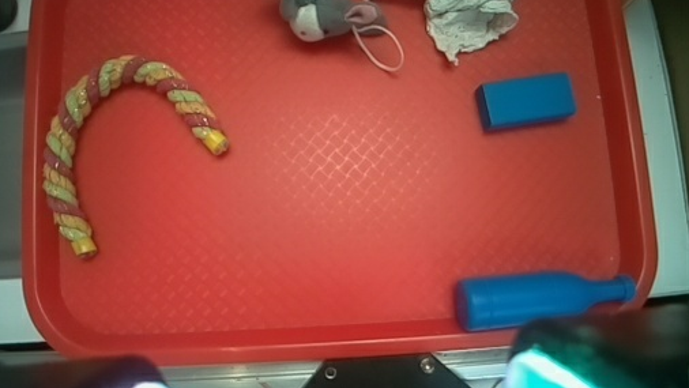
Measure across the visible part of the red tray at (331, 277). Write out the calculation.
Physical span ~ 40.9 cm
Edge pixels: (25, 152), (638, 114)
Span in pixels = sqrt((638 - 25)**2 + (152 - 114)**2) = 614 px
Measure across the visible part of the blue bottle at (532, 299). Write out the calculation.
Physical span ~ 11.2 cm
Edge pixels: (456, 306), (636, 290)
Span in pixels = sqrt((636 - 456)**2 + (306 - 290)**2) = 181 px
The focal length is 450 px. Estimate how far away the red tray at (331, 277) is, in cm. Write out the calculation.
Distance = focal length * physical span / span in pixels = 450 * 40.9 / 614 = 30.0 cm
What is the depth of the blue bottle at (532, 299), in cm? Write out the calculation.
Distance = focal length * physical span / span in pixels = 450 * 11.2 / 181 = 27.8 cm
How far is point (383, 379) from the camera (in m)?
0.275
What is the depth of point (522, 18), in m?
0.312
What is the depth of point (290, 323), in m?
0.291
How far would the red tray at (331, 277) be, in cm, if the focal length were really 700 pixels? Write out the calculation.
Distance = focal length * physical span / span in pixels = 700 * 40.9 / 614 = 46.6 cm
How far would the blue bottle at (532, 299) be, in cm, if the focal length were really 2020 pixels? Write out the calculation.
Distance = focal length * physical span / span in pixels = 2020 * 11.2 / 181 = 125.0 cm
